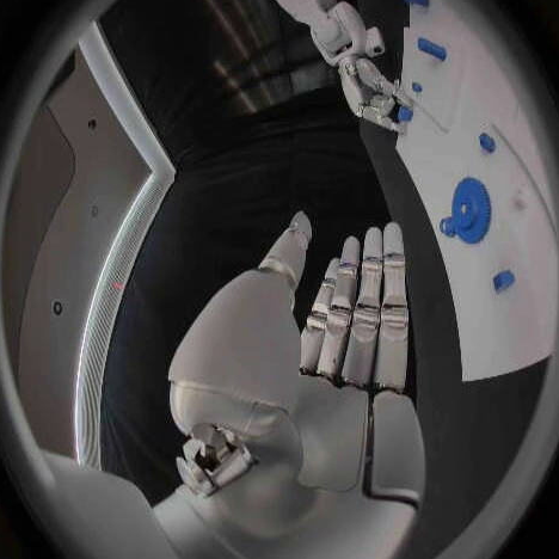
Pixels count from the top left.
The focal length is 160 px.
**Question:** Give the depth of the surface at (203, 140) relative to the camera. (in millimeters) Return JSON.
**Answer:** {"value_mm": 1243}

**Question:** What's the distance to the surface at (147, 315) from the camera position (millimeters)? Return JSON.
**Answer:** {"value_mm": 738}

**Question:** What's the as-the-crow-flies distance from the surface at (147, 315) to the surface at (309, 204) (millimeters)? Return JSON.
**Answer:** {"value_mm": 1015}

